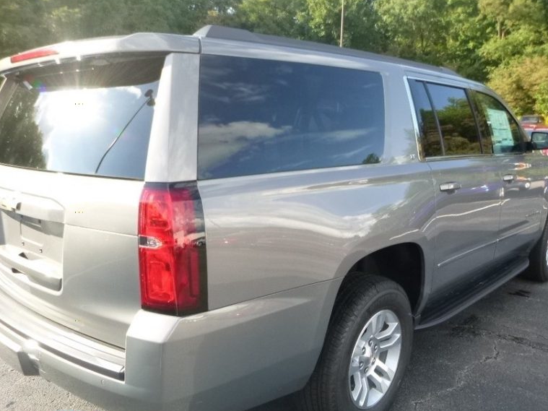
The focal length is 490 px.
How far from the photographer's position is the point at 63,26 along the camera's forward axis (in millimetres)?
32399

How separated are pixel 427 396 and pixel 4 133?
114 inches

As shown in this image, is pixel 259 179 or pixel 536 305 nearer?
pixel 259 179

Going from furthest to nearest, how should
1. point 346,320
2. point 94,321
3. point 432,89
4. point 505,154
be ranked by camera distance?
point 505,154 > point 432,89 > point 346,320 > point 94,321

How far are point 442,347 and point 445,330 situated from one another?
0.33m

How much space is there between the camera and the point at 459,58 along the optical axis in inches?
1815

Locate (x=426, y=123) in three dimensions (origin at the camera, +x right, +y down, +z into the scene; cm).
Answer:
(96, -51, 307)

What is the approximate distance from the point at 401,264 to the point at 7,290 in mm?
2218

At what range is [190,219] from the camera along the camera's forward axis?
5.81ft

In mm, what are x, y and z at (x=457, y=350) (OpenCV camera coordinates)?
(1327, 1050, 3495)

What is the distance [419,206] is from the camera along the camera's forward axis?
281cm

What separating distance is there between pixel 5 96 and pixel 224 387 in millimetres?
2121

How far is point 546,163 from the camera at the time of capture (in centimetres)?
462

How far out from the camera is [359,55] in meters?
2.80

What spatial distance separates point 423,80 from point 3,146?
8.35ft

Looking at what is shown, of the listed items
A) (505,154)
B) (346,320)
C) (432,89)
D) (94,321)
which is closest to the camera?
(94,321)

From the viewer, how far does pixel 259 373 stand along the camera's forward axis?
2.02 meters

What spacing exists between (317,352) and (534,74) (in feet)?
126

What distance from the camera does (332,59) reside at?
2.56 metres

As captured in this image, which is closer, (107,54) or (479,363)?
(107,54)

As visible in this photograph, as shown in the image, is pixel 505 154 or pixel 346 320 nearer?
pixel 346 320

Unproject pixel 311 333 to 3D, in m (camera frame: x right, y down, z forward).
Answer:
(0.17, 0.58, 2.18)

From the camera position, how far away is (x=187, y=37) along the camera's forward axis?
194cm
